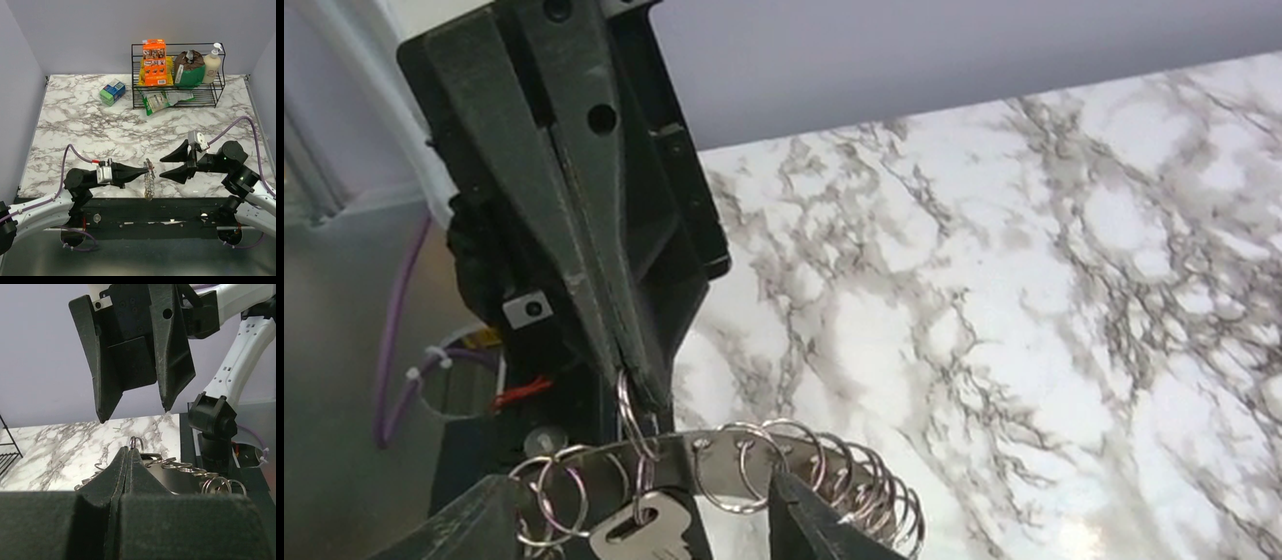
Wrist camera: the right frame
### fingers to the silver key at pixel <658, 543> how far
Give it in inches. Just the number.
1.4

